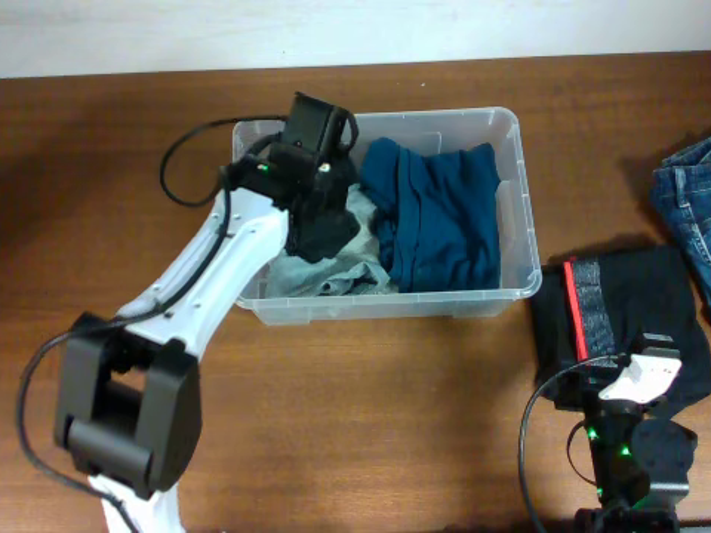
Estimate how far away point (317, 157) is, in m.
0.652
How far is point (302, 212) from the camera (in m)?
0.613
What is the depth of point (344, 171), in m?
0.779
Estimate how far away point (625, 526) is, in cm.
64.8
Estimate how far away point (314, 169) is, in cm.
65.4
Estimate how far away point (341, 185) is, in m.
0.782
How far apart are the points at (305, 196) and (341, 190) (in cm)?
17.4
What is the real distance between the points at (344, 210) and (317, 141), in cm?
14.6
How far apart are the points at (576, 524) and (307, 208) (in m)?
0.438
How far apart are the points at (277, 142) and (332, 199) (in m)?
0.143
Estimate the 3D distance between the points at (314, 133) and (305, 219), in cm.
8.6
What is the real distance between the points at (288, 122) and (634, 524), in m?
0.513
